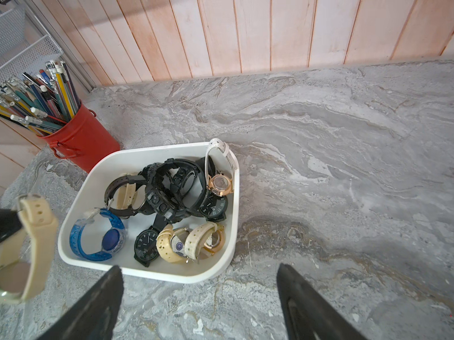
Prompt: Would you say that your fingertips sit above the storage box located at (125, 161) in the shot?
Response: no

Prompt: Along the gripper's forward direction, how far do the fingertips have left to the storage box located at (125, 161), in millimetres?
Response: 236 mm

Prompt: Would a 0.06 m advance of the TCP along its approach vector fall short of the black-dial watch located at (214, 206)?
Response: yes

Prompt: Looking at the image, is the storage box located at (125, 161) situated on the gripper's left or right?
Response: left

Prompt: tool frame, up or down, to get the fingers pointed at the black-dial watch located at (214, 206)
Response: down

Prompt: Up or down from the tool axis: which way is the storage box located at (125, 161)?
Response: down

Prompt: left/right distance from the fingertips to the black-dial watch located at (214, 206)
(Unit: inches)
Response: 0.5 in right

